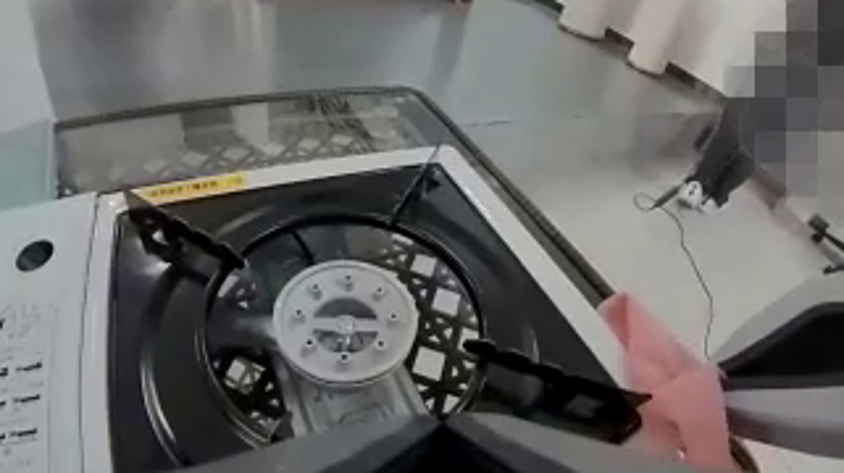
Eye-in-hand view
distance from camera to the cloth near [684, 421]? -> 149 mm
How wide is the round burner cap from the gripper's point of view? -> 66 mm
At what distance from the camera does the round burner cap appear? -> 185 mm
